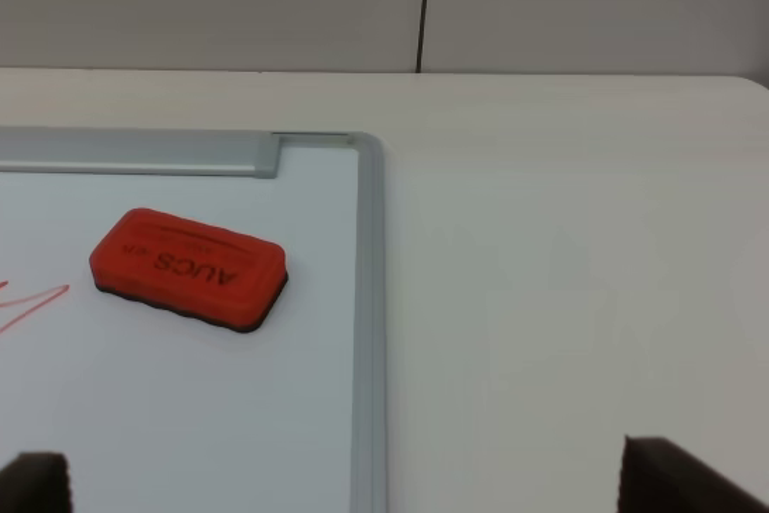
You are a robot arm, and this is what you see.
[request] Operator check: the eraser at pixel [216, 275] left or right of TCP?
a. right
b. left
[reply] b
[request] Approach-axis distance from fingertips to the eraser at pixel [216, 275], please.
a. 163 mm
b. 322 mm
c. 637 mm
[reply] b
